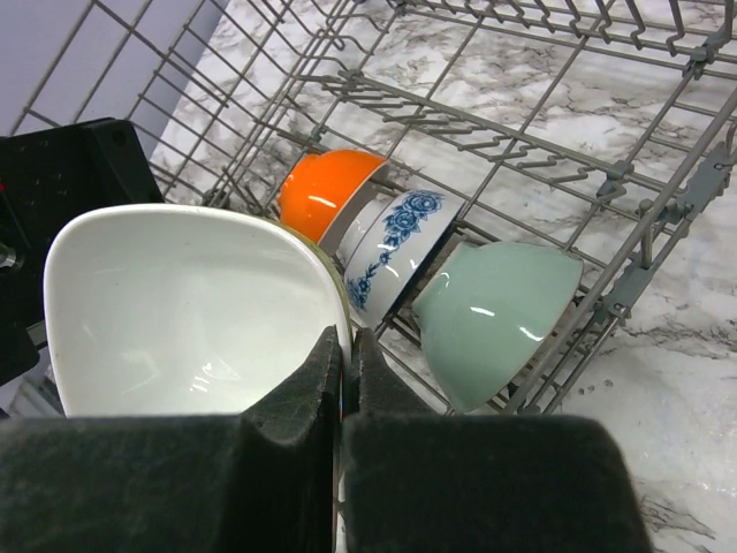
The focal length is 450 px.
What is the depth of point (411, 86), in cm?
50.4
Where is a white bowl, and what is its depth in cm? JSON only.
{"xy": [185, 310], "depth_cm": 17.1}
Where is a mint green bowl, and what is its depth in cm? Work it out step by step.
Pixel: (495, 300)
Edge pixels: (435, 378), (537, 246)
Size in the image = √((537 − 435)² + (378 − 246)²) = 167 px
Actual size ≈ 9.7 cm
Depth = focal length × actual size / size in the image = 450 × 9.7 / 167 = 26.1 cm
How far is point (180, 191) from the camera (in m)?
0.670
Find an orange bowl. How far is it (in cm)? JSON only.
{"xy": [324, 183], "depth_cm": 34.0}
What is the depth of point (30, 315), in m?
0.213
